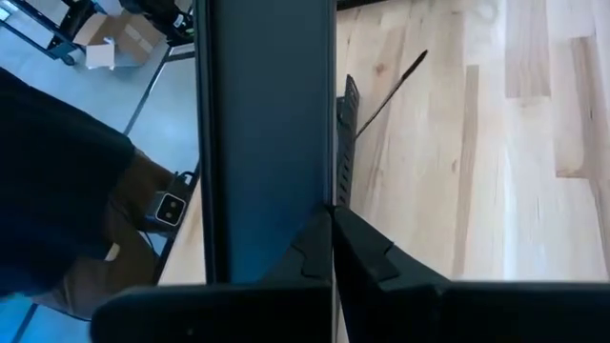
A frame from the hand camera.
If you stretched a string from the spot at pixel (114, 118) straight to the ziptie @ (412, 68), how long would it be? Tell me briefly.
Between the spot at pixel (114, 118) and the ziptie @ (412, 68), the distance is 2.814 meters.
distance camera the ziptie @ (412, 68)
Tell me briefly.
The depth of the ziptie @ (412, 68) is 0.453 meters.
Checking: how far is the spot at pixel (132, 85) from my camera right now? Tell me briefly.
The z-distance from the camera to the spot at pixel (132, 85) is 2.770 meters.
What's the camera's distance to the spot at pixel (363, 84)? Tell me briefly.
The distance from the camera to the spot at pixel (363, 84) is 0.481 meters.
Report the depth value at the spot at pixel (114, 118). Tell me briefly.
From the lens, the spot at pixel (114, 118) is about 2.631 meters away.
